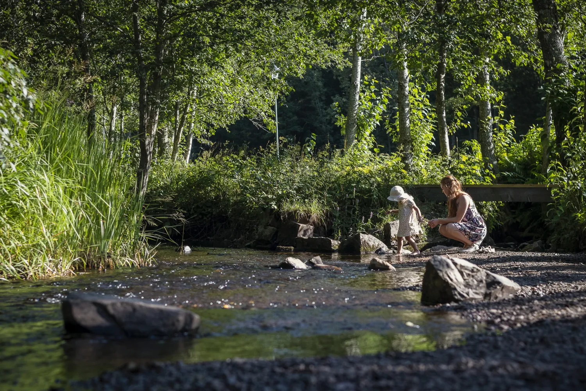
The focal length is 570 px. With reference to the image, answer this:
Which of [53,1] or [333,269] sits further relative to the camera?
[53,1]

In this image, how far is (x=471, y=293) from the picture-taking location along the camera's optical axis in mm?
5641

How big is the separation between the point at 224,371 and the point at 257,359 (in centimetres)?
40

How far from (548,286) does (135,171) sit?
7.55 meters

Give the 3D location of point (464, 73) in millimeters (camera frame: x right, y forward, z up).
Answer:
(4385, 14461, 3118)

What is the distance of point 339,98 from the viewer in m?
46.2

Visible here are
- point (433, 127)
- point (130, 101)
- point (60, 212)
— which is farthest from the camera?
point (130, 101)

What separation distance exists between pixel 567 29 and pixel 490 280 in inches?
472

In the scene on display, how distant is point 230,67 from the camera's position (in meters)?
20.5

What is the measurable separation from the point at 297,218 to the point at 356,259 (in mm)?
3251

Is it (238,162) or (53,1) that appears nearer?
(53,1)

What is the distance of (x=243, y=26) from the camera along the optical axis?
1303 cm

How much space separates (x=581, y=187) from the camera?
9.98 metres

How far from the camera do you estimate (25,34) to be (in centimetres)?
1281

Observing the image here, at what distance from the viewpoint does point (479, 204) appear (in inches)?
527

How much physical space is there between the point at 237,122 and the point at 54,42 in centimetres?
4246

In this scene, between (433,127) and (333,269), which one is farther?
(433,127)

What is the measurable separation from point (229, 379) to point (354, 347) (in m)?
1.18

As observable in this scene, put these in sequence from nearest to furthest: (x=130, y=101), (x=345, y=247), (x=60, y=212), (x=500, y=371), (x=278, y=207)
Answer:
1. (x=500, y=371)
2. (x=60, y=212)
3. (x=345, y=247)
4. (x=278, y=207)
5. (x=130, y=101)

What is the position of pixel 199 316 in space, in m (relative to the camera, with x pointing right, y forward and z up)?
(-0.80, 4.89, -1.05)

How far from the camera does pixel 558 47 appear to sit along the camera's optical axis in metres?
12.5

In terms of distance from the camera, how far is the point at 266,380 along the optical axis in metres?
3.04

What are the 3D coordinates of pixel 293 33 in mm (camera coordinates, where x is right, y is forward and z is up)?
(16, 15203, 4337)
